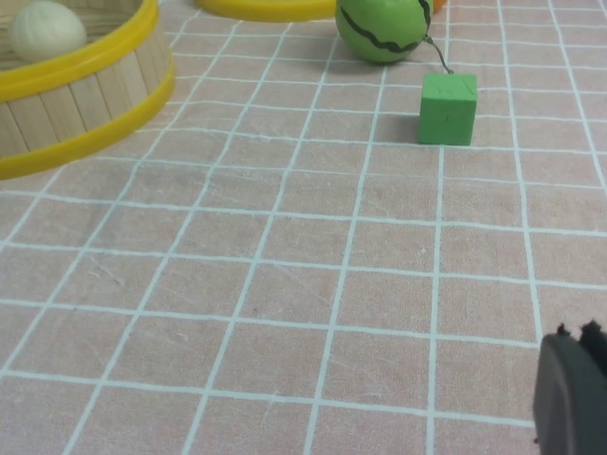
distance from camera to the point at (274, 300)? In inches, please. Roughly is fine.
11

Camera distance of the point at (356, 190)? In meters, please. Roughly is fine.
0.34

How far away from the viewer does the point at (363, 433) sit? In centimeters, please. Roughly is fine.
23

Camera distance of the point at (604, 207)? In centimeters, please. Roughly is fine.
31

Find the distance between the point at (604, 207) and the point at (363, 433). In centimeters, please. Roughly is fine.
19

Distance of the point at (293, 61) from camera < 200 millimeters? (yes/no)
no

